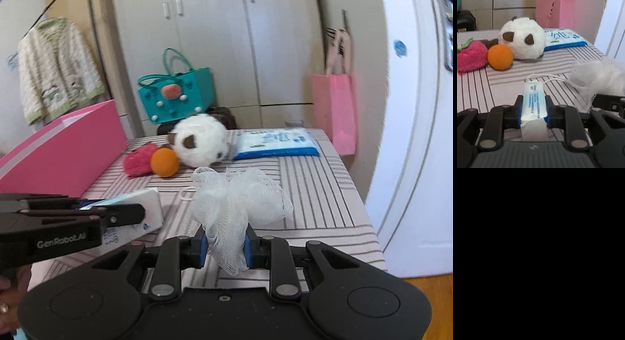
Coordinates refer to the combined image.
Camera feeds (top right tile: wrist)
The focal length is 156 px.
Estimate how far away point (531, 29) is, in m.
0.256
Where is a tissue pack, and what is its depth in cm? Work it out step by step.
Position in the image: (533, 100)
Endpoints: (521, 111), (546, 111)
Apparent span = 546 − 521 = 25 px
Physical span ≈ 1.9 cm
Distance = focal length × physical span / apparent span = 156 × 1.9 / 25 = 11.9 cm
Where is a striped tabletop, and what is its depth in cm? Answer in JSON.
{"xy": [464, 92], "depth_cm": 20.5}
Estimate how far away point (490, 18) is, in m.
1.053
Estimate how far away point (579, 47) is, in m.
0.367
